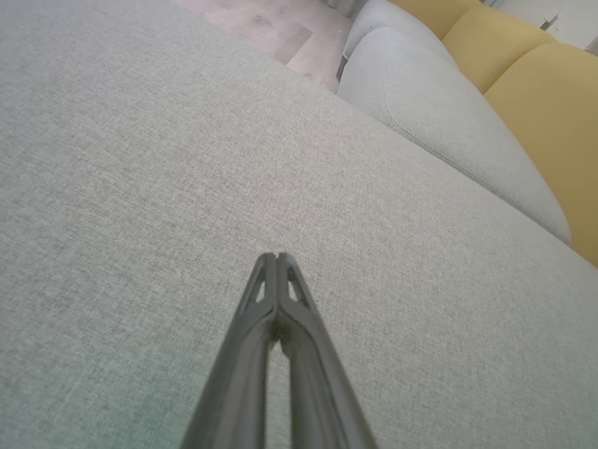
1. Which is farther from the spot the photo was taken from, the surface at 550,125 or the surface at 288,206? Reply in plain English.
the surface at 550,125
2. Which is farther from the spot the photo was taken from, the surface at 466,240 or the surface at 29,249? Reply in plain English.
the surface at 466,240
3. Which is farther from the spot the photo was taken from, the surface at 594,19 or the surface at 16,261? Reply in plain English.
the surface at 594,19
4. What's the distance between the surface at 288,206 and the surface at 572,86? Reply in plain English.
I'd say 129.1cm.
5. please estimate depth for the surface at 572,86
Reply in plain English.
It's about 102.9cm away.
